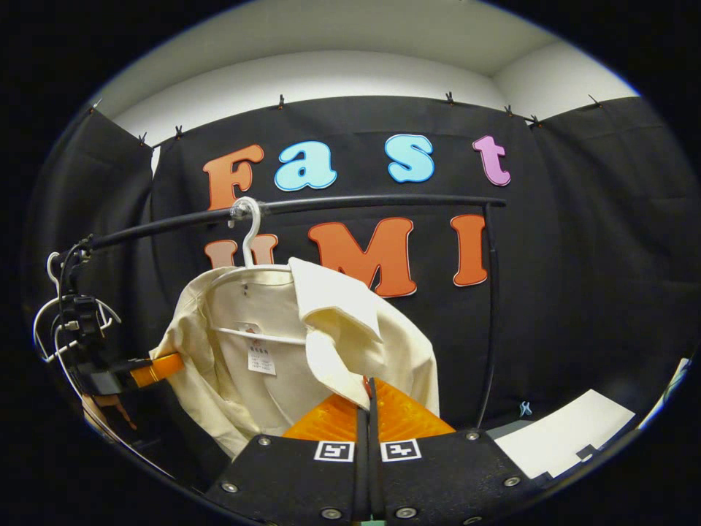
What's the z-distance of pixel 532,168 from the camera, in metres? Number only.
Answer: 0.844
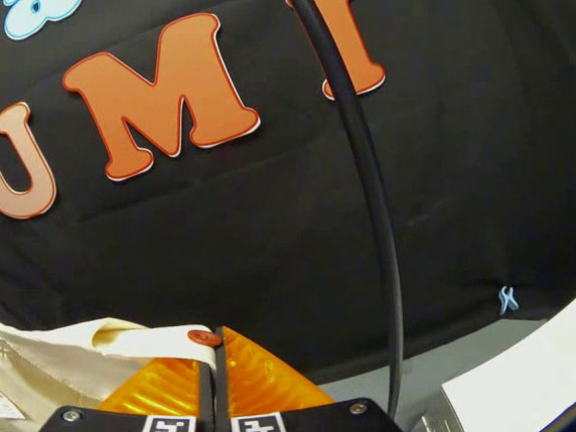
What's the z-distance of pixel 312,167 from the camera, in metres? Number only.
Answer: 0.719
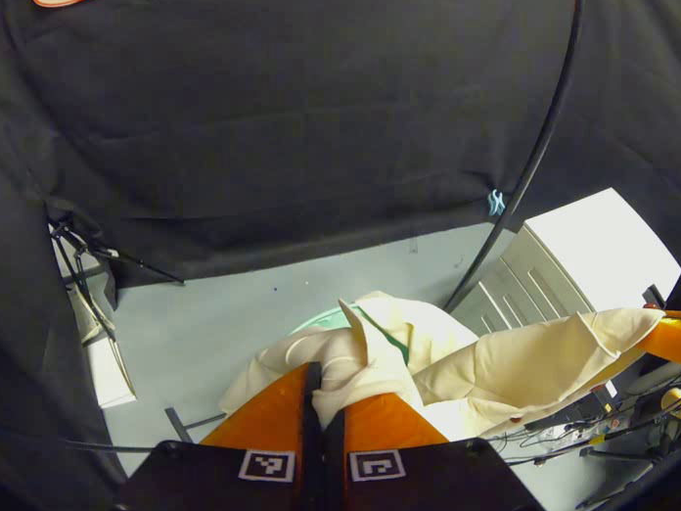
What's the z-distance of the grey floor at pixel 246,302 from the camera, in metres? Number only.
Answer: 0.943
